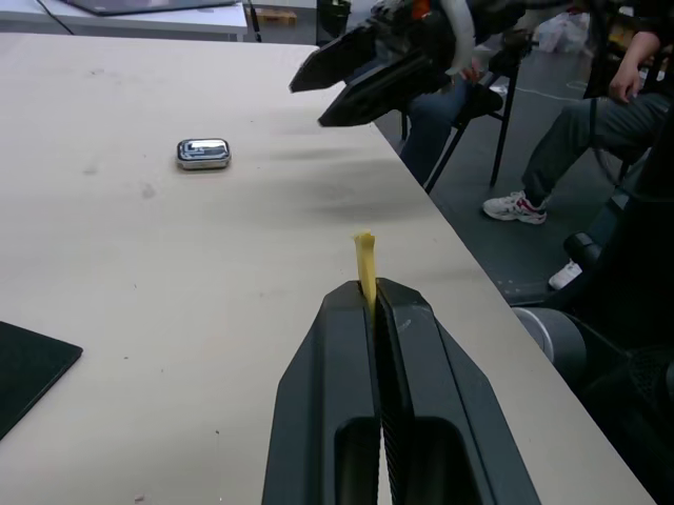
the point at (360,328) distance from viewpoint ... 0.07 m.
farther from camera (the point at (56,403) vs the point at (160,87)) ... The point at (160,87).
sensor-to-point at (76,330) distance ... 0.19 m.
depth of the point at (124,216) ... 0.27 m.
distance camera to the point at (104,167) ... 0.31 m.
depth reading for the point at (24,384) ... 0.17 m.
